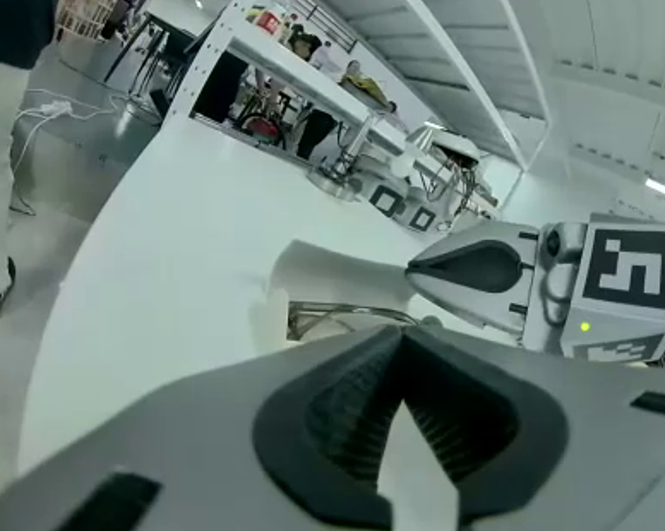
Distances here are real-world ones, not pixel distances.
The Euclidean distance from pixel (523, 288) to pixel (545, 79) measures 126.3 inches.
As the crow flies, pixel (285, 14) to pixel (587, 175) is 220.8 inches.
Measured from the camera, pixel (328, 185) sits behind pixel (292, 235) by 11.8 inches.
Between pixel (587, 175) and pixel (257, 47), the object deeper in the scene is pixel (587, 175).
